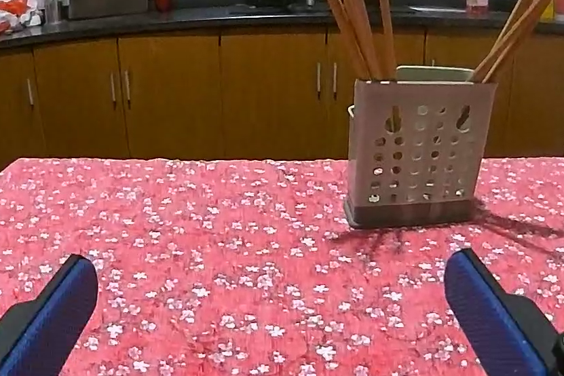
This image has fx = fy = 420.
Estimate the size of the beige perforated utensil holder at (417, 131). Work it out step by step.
Actual span ≈ 15.5 cm
Edge pixels: (416, 225), (423, 66)
Span in the image = √((423 - 416)² + (225 - 66)²) = 159 px
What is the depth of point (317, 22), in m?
1.436
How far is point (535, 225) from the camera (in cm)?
36.5
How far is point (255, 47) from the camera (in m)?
1.457
